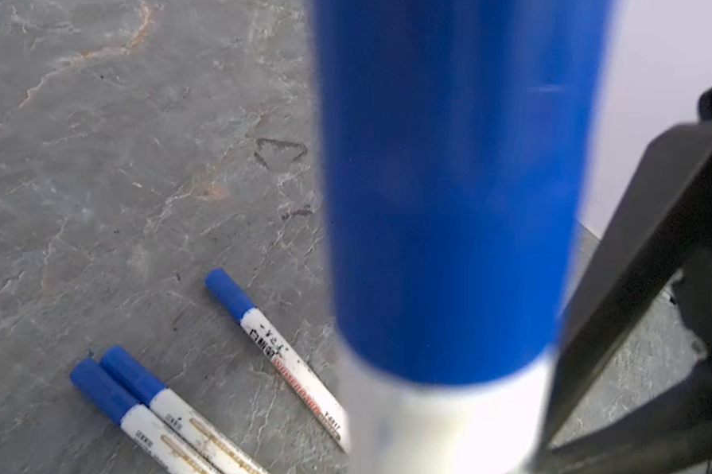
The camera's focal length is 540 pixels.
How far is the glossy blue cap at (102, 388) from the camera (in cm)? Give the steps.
Real span ≈ 3.3 cm
Edge pixels: (77, 364), (126, 412)
Apparent span = √((126 - 77)² + (412 - 364)²) = 69 px
Depth = focal length · real span / apparent span = 540 · 3.3 / 69 = 25.8 cm
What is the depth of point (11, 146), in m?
0.34
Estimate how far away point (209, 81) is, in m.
0.45
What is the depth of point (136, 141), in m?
0.38
